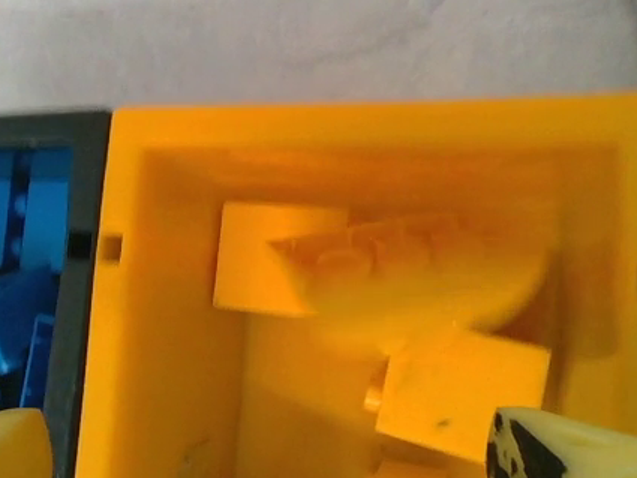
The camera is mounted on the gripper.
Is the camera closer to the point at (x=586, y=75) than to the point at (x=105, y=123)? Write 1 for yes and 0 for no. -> 0
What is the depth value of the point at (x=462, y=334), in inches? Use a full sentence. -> From where the picture was taken, the point at (x=462, y=334) is about 6.2 inches away.
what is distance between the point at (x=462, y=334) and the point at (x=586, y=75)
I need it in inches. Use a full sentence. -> In the real scene, the point at (x=462, y=334) and the point at (x=586, y=75) are separated by 3.7 inches, point to point.
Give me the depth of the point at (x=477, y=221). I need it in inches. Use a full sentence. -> The range from the camera to the point at (x=477, y=221) is 6.8 inches.
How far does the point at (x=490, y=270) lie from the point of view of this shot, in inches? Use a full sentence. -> Seen from the camera, the point at (x=490, y=270) lies at a depth of 6.5 inches.
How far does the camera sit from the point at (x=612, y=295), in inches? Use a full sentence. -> The point at (x=612, y=295) has a depth from the camera of 4.7 inches.
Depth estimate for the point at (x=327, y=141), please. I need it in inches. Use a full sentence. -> Seen from the camera, the point at (x=327, y=141) lies at a depth of 5.0 inches.
